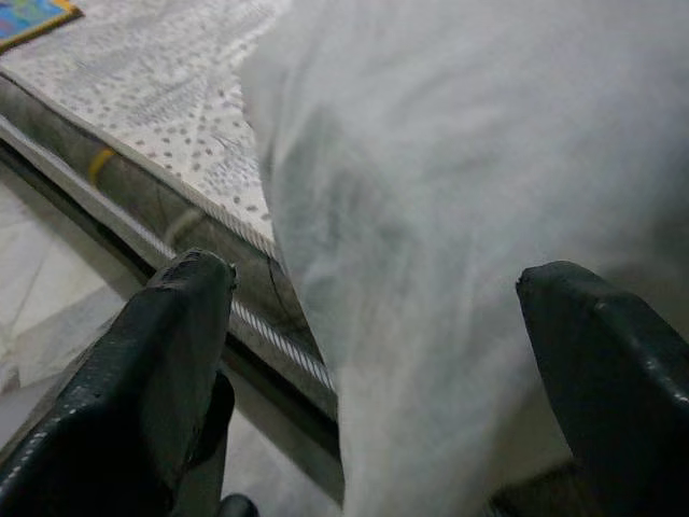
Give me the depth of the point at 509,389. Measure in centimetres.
roughly 11.1 cm
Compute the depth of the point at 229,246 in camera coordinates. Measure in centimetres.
roughly 33.7 cm
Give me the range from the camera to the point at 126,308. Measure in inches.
roughly 2.8 in
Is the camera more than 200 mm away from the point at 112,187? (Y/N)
Y
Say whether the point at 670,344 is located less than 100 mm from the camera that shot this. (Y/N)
Y
